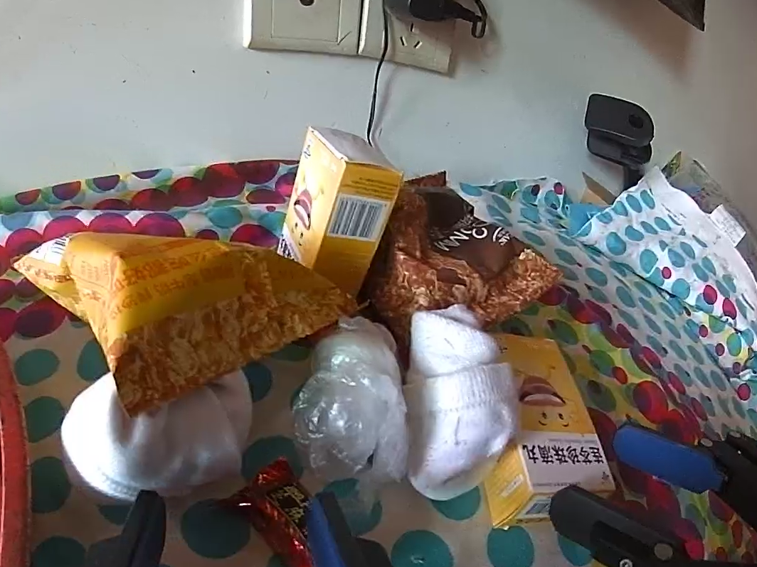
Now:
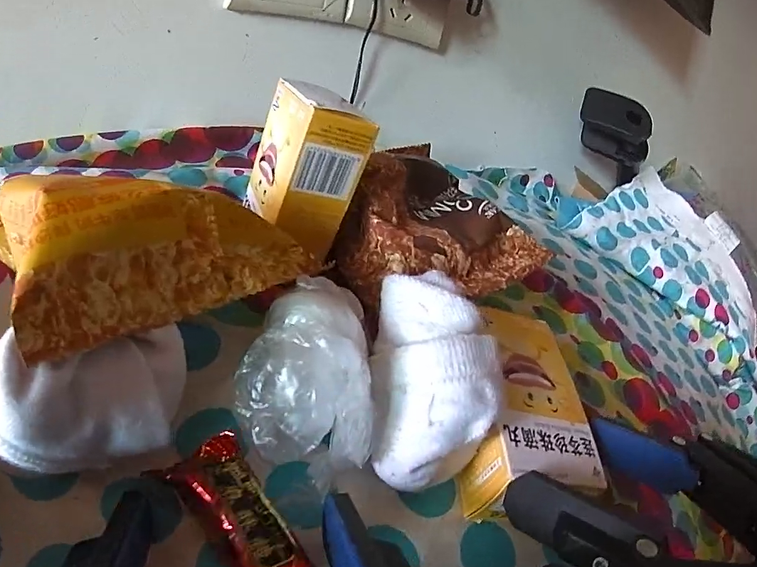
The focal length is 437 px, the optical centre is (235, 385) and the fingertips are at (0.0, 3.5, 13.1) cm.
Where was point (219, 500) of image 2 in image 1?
[286, 519]
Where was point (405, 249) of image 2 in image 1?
[429, 283]
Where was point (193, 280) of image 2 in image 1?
[252, 329]
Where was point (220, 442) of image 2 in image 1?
[275, 467]
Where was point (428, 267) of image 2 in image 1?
[451, 298]
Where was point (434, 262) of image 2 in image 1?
[455, 293]
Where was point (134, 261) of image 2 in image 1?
[206, 318]
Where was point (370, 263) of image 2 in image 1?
[398, 296]
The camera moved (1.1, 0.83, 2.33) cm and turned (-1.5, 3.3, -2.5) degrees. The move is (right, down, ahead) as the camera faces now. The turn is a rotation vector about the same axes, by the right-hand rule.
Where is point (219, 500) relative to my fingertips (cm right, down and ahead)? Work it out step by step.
Same point in image 1: (286, 519)
Lens distortion: too large to triangulate
Depth by eye ≈ 11.6 cm
Right of the camera = (x − centre x) × depth ÷ focal length = (219 − 235) × 11.6 ÷ 437 = -0.4 cm
Down from the camera = (y − centre y) × depth ÷ focal length = (500 − 385) × 11.6 ÷ 437 = 3.1 cm
From the fingertips = (right, down, depth) − fingertips = (-0.4, 3.1, 11.6) − (0.0, 3.5, 13.1) = (-0.4, -0.4, -1.5) cm
Between the fingers? yes
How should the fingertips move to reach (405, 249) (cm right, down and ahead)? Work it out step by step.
Same point in image 1: (429, 283)
Lens distortion: too large to triangulate
Depth by eye ≈ 16.7 cm
Right of the camera ≈ 7.1 cm
Down from the camera ≈ -5.7 cm
From the fingertips = (right, down, depth) − fingertips = (7.1, -5.7, 16.7) − (0.0, 3.5, 13.1) = (7.1, -9.2, 3.6) cm
Between the fingers? no
